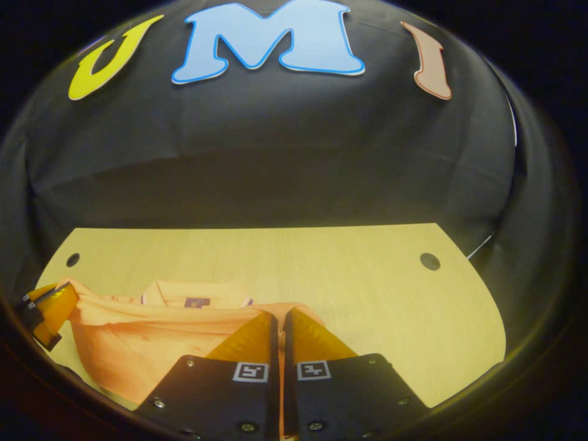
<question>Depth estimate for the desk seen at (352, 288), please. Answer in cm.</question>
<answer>29.8 centimetres.</answer>
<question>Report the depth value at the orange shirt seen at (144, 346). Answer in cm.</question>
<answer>14.1 centimetres.</answer>
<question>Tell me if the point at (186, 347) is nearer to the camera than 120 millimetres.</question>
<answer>Nope.</answer>
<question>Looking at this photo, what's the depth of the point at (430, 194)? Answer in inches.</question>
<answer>16.7 inches.</answer>
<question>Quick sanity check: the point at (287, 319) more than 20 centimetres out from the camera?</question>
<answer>Nope.</answer>
